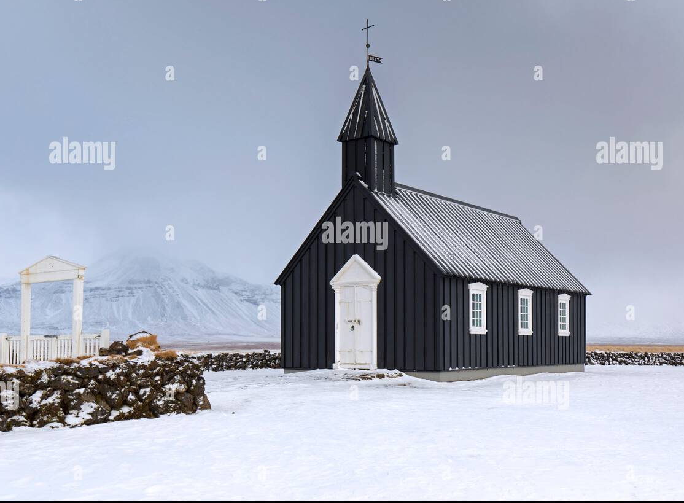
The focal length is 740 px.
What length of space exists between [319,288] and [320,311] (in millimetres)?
720

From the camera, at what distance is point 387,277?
864 inches

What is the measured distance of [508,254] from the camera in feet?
89.5

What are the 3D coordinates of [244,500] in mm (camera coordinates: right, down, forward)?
(-895, 2294, 6812)

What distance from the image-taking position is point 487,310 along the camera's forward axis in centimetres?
2323

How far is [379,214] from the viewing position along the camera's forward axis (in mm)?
22439

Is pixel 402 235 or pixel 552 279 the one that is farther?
pixel 552 279

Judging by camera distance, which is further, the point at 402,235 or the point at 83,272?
the point at 402,235

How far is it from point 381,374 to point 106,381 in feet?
31.5

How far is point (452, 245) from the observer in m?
23.9

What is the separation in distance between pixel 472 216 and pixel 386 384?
11.4 m

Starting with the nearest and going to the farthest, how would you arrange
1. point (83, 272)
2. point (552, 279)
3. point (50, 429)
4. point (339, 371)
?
point (50, 429) < point (83, 272) < point (339, 371) < point (552, 279)

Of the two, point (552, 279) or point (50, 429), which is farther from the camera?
point (552, 279)

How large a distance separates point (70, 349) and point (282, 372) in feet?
40.1

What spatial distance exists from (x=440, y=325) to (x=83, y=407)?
1125 cm

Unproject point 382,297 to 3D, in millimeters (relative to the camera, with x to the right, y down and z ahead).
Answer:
(1198, 1368, 22012)

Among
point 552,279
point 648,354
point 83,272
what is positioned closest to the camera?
point 83,272

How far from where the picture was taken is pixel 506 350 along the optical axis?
952 inches

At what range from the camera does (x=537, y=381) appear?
22546 millimetres

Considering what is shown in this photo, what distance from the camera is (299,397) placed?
1608 cm

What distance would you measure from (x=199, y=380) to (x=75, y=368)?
8.45 feet

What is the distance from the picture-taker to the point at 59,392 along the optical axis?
11.7m
